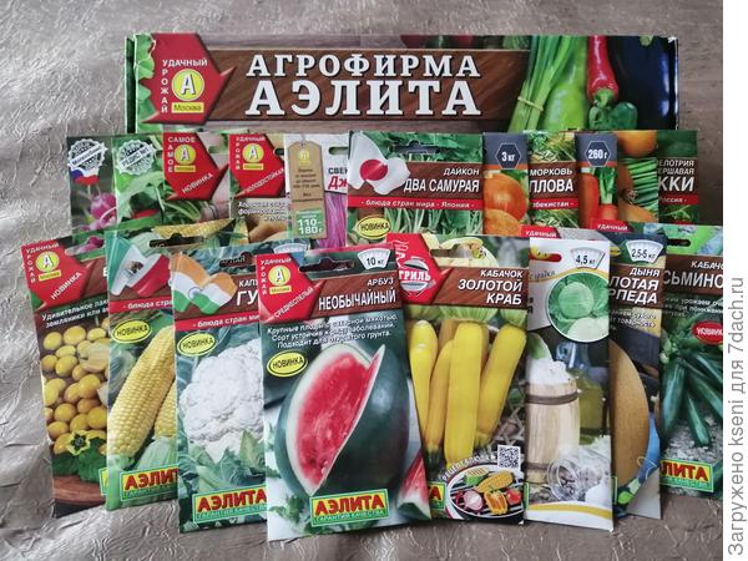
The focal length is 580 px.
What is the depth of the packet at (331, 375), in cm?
32.4
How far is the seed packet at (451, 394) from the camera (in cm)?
32.7
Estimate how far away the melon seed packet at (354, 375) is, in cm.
32.4
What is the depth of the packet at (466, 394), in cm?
32.7
